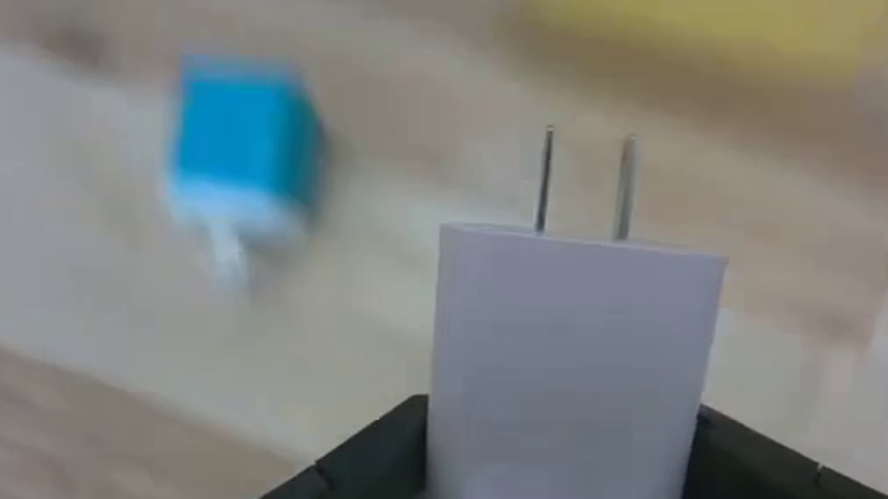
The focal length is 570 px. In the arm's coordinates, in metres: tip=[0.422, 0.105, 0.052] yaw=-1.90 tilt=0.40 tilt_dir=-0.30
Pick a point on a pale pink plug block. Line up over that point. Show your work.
Pale pink plug block: pixel (571, 357)
Where the gripper would land: (546, 414)
Error right in the picture ~ 0.001 m
Error up in the picture ~ 0.011 m
Picture right, in the arm's axes = (cos(yaw), sin(yaw)) = (cos(-1.90), sin(-1.90)) = (-0.323, -0.946)
Picture up, in the arm's axes = (-sin(yaw), cos(yaw)) = (0.946, -0.323)
Move = error right * picture right + error up * picture up = 0.001 * (-0.323, -0.946) + 0.011 * (0.946, -0.323) = (0.010, -0.004) m
Goal = tip + move = (0.422, 0.105) + (0.010, -0.004) = (0.432, 0.101) m
Distance to move = sqrt(0.010**2 + (-0.004)**2) = 0.011 m
Lined up already (within 0.02 m)? 0.011 < 0.02, so yes
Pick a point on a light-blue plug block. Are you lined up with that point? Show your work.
Light-blue plug block: pixel (244, 148)
Where the gripper would land: (546, 414)
Error right in the picture ~ -0.075 m
Error up in the picture ~ 0.063 m
Picture right, in the arm's axes = (cos(yaw), sin(yaw)) = (cos(-1.90), sin(-1.90)) = (-0.323, -0.946)
Picture up, in the arm's axes = (-sin(yaw), cos(yaw)) = (0.946, -0.323)
Move = error right * picture right + error up * picture up = -0.075 * (-0.323, -0.946) + 0.063 * (0.946, -0.323) = (0.084, 0.051) m
Goal = tip + move = (0.422, 0.105) + (0.084, 0.051) = (0.506, 0.156) m
Distance to move = sqrt(0.084**2 + 0.051**2) = 0.098 m
Lined up (within 0.02 m)? 0.098 >= 0.02, so no
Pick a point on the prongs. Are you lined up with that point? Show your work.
Prongs: pixel (625, 188)
Where the gripper would land: (546, 414)
Error right in the picture ~ 0.031 m
Error up in the picture ~ 0.062 m
Picture right, in the arm's axes = (cos(yaw), sin(yaw)) = (cos(-1.90), sin(-1.90)) = (-0.323, -0.946)
Picture up, in the arm's axes = (-sin(yaw), cos(yaw)) = (0.946, -0.323)
Move = error right * picture right + error up * picture up = 0.031 * (-0.323, -0.946) + 0.062 * (0.946, -0.323) = (0.049, -0.049) m
Goal = tip + move = (0.422, 0.105) + (0.049, -0.049) = (0.471, 0.056) m
Distance to move = sqrt(0.049**2 + (-0.049)**2) = 0.069 m
Lined up (within 0.02 m)? 0.069 >= 0.02, so no
